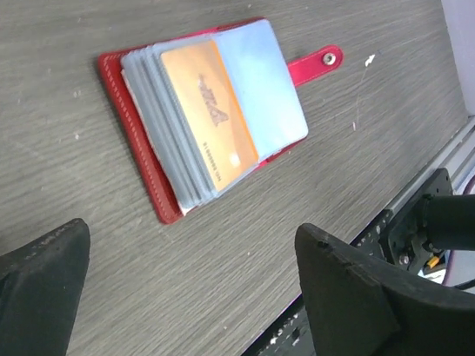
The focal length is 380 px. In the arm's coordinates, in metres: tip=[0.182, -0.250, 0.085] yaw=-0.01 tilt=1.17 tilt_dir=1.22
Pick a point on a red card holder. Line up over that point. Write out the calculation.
Red card holder: at (321, 62)
Spot straight below the gripper: (109, 236)
Gap right in the image ≈ 0.171 m
Gap up in the image ≈ 0.149 m
Image right, in the arm's axes = (cos(yaw), sin(yaw)) = (cos(-0.01), sin(-0.01)) = (1.000, -0.010)
Image up, in the arm's axes = (-sin(yaw), cos(yaw)) = (0.010, 1.000)
Move = gap right × image right + gap up × image up = 0.171 × (1.000, -0.010) + 0.149 × (0.010, 1.000) = (0.172, 0.147) m
Goal = tip + move = (0.182, -0.250) + (0.172, 0.147) = (0.354, -0.103) m
Length of the move = √(0.172² + 0.147²) = 0.226 m
Lined up to begin with (within 0.02 m)? 0.226 ≥ 0.02, so no
